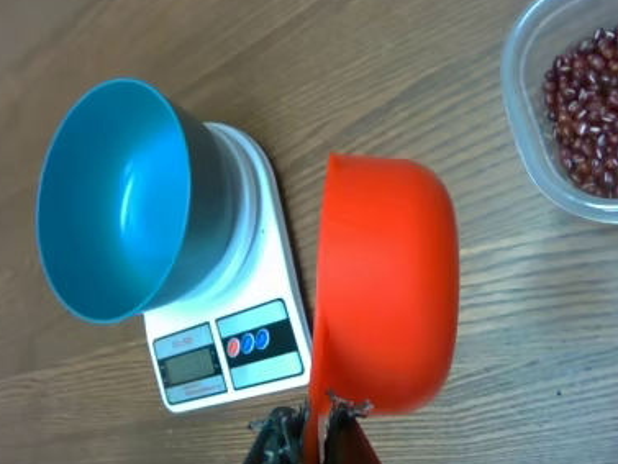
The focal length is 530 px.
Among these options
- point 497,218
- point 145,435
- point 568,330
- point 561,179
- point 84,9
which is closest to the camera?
point 561,179

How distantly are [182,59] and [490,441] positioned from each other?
1.317 ft

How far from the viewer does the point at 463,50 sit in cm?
34.2

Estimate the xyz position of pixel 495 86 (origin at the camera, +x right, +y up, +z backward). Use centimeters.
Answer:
(11.6, 9.1, -32.8)

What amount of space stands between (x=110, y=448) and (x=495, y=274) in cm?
38.7

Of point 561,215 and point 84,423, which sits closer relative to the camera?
point 561,215

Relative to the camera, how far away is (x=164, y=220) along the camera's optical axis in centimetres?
42.2

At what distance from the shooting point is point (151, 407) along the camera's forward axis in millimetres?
468

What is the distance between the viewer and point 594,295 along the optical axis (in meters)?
0.285

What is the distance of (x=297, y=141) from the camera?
0.408 meters

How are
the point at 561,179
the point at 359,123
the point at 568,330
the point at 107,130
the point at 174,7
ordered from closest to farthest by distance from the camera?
the point at 561,179
the point at 568,330
the point at 359,123
the point at 107,130
the point at 174,7

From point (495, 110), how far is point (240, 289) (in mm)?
214

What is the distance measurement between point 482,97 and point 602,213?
0.133m

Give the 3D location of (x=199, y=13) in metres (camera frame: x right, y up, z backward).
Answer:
(-0.099, 0.196, -0.485)

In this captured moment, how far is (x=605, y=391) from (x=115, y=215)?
1.214 feet

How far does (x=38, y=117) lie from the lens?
619 millimetres

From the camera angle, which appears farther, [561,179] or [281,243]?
[281,243]

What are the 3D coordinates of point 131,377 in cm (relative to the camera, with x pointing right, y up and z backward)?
(-16.1, -13.3, -48.6)

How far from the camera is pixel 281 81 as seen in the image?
1.390 ft

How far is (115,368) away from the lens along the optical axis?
0.500 meters

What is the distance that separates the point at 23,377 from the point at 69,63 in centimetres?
34.8

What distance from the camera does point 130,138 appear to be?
420mm

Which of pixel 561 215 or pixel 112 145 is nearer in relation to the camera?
pixel 561 215
